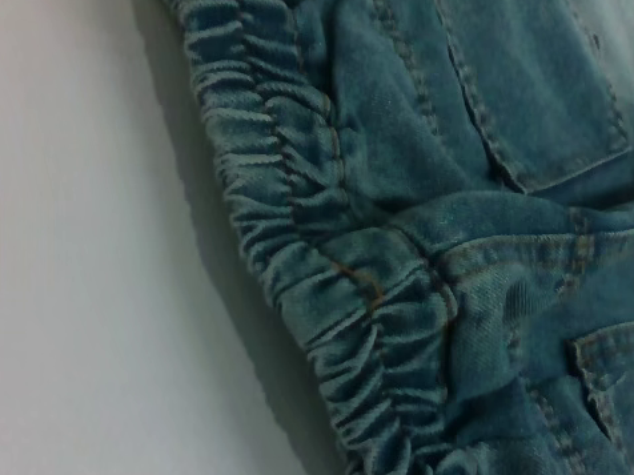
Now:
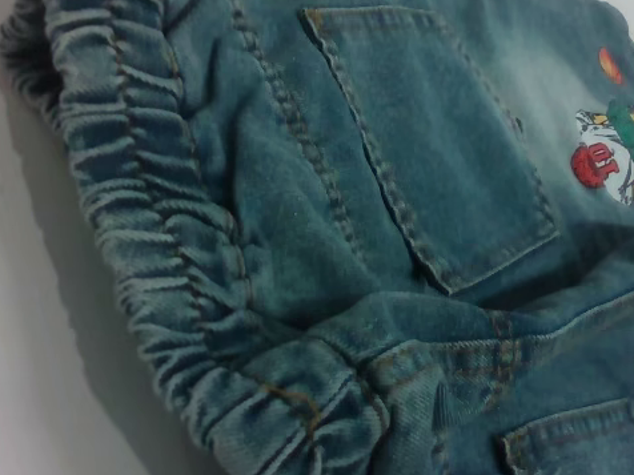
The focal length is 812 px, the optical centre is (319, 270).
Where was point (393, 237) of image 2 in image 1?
[473, 137]
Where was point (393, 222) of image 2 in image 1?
[472, 124]
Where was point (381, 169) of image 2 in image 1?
[463, 72]
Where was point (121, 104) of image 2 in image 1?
out of view
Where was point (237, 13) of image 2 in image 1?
out of view
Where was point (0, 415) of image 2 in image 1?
[127, 268]
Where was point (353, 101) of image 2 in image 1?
[439, 4]
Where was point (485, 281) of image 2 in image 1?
[559, 190]
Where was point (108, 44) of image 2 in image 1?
out of view
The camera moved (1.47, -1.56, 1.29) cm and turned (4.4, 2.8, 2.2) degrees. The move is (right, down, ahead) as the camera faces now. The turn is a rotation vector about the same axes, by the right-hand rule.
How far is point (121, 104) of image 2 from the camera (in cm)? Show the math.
Same point in image 1: out of view, so can't triangulate
Depth ≈ 20.7 cm
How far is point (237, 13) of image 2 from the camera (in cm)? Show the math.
Same point in image 1: out of view, so can't triangulate
Depth ≈ 28.6 cm
